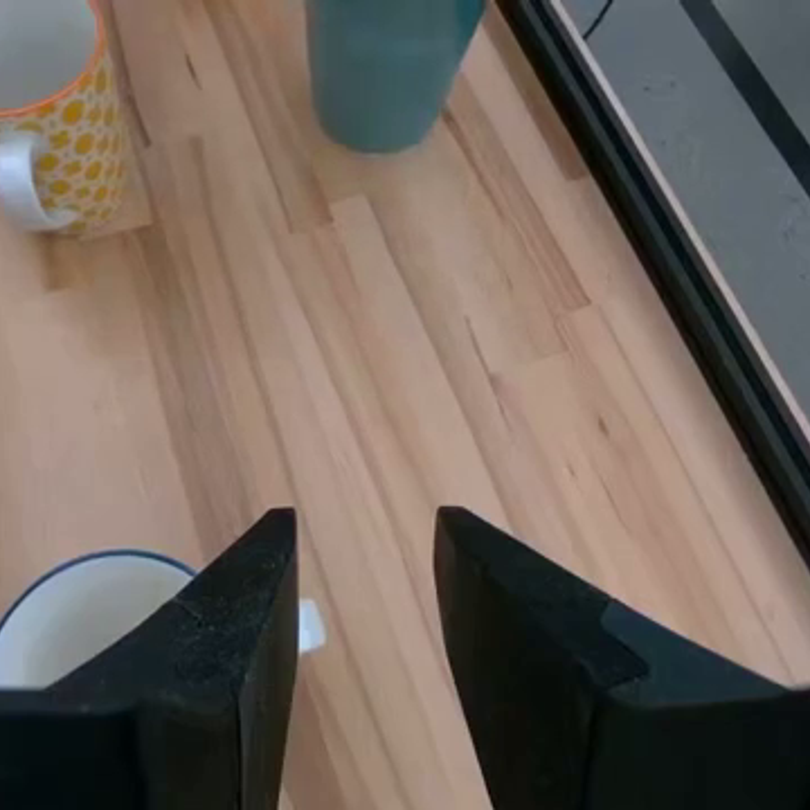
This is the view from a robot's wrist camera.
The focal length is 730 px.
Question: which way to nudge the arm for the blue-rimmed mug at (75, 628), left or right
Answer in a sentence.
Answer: To bring the tool in line with the blue-rimmed mug at (75, 628), nudge it left.

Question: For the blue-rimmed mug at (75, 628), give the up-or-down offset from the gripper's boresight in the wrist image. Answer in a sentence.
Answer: In the tool frame, the blue-rimmed mug at (75, 628)'s up/down displacement from the approach line is 9.2 cm down.

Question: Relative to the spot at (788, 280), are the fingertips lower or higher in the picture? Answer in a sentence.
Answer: The fingertips are lower in the picture.

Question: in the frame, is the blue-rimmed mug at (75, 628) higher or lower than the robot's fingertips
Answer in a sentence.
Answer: The blue-rimmed mug at (75, 628) is lower in the frame.

